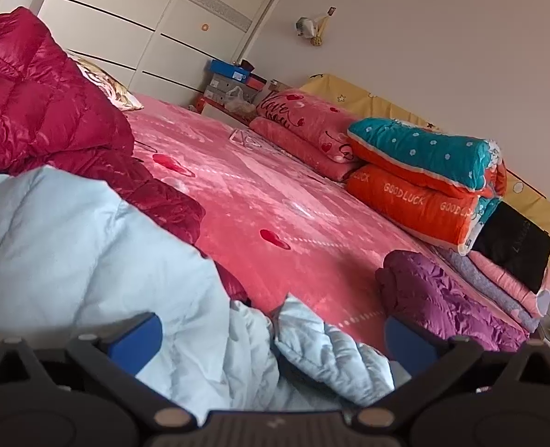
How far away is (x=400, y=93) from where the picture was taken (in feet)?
6.11

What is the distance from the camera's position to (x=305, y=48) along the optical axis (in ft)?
7.34

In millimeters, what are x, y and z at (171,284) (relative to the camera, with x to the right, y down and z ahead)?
(-44, 26, 143)

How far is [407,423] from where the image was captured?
5.7 centimetres

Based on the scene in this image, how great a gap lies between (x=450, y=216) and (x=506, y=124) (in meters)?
0.86

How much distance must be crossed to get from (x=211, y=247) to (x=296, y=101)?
1444 millimetres

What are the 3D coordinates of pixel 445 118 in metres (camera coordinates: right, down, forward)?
(0.950, -0.593, 1.711)

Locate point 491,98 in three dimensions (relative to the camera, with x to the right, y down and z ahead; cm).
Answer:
(119.0, -69.7, 154.5)

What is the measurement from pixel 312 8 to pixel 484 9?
1238 millimetres

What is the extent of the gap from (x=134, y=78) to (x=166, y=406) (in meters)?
2.47

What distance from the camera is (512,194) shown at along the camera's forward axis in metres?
1.43

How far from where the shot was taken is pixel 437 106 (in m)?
1.74

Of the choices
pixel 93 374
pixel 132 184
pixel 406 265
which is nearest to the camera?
pixel 93 374

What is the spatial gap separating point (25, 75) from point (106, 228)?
247 mm

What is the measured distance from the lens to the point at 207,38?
2.29 meters

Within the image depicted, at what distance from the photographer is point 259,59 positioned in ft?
8.10

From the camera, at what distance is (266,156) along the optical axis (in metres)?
1.26

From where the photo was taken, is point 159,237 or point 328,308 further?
point 328,308

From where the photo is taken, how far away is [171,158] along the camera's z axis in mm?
639

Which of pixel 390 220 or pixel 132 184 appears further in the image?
pixel 390 220

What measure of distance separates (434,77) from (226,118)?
127.7 centimetres

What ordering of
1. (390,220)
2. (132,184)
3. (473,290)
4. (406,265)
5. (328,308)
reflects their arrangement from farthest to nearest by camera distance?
(390,220), (473,290), (406,265), (328,308), (132,184)

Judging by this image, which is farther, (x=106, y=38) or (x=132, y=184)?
(x=106, y=38)
